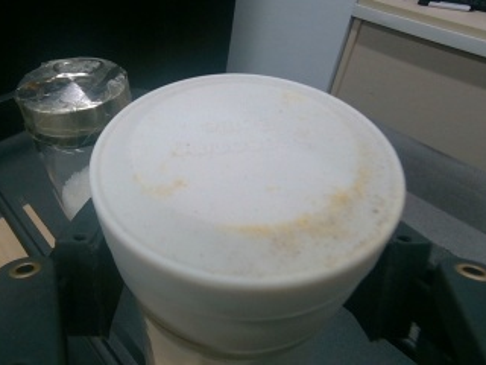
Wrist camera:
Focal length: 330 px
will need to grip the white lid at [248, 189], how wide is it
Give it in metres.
approximately 0.062 metres
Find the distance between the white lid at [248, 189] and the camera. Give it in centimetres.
approximately 6.3 centimetres
